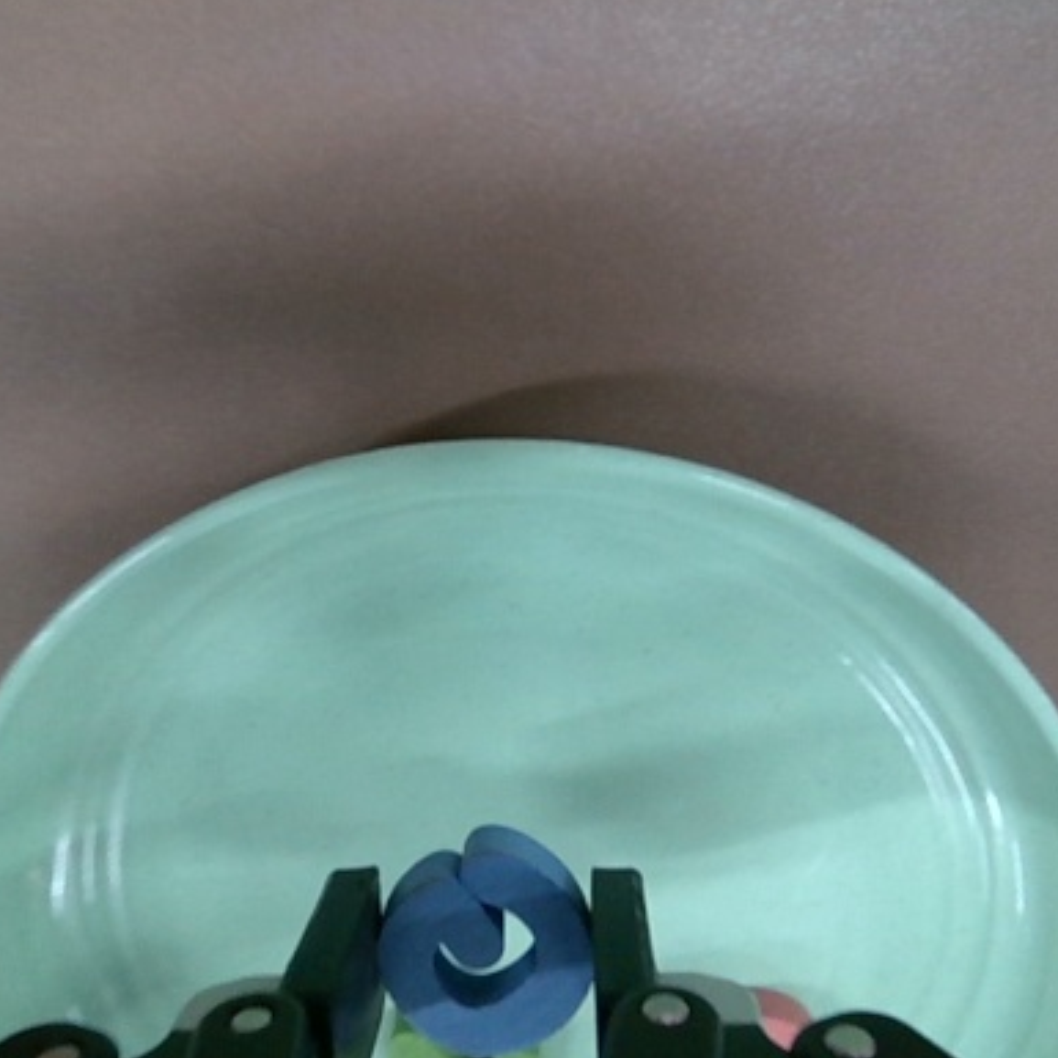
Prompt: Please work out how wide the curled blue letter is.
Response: 31 mm.

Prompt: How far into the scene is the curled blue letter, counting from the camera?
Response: 145 mm.

